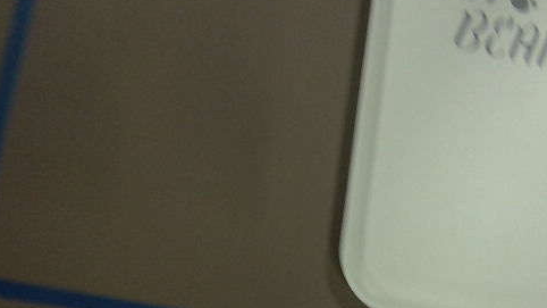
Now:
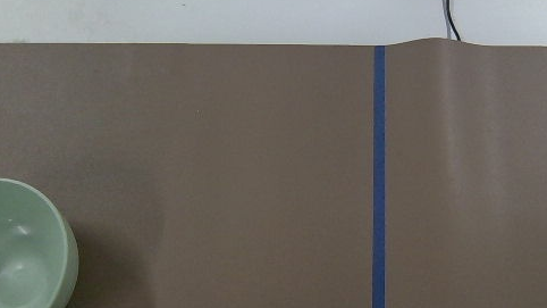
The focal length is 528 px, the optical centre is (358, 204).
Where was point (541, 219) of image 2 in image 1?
out of view
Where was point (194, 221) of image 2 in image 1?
out of view
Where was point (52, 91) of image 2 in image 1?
out of view
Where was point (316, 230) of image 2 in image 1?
out of view
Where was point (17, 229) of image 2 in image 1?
out of view
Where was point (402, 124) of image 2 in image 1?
out of view
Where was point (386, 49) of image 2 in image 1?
out of view
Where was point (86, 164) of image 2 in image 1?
out of view
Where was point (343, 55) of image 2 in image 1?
out of view
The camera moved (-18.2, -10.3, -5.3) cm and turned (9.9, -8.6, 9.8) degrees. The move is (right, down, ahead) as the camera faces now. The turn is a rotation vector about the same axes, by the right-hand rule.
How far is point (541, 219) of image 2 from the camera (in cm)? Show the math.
In image 1: out of view, so can't triangulate
Estimated depth ≈ 43.3 cm
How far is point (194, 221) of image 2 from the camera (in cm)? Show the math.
In image 1: out of view, so can't triangulate
Estimated depth ≈ 43.9 cm
